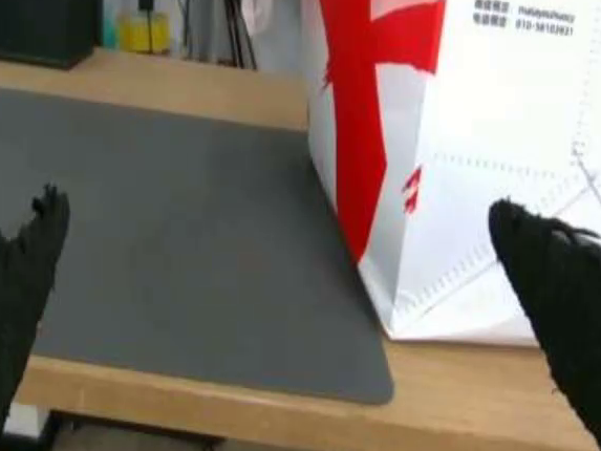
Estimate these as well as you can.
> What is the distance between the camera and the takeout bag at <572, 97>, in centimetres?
Approximately 32.1 cm
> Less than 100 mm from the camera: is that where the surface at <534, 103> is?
No
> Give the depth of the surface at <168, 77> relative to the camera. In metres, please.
Approximately 0.762 m
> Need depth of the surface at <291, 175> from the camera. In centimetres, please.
Approximately 54.5 cm
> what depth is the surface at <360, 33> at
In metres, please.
Approximately 0.337 m
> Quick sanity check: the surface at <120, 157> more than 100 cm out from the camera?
No
